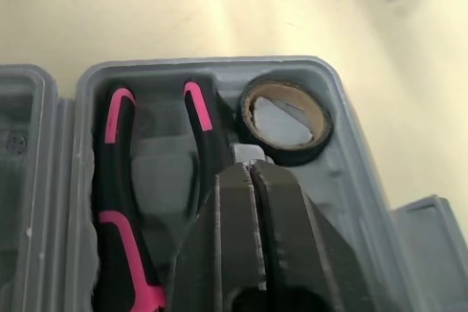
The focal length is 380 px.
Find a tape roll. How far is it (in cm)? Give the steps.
Location: (277, 90)
Edge pixels: (241, 95), (323, 146)
Apparent span = √((323 - 241)² + (146 - 95)²) = 97 px
True span ≈ 4.1 cm
Depth = focal length · true span / apparent span = 380 · 4.1 / 97 = 16.1 cm
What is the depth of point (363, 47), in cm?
21.3
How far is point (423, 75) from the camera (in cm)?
20.9
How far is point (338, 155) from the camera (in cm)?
16.1
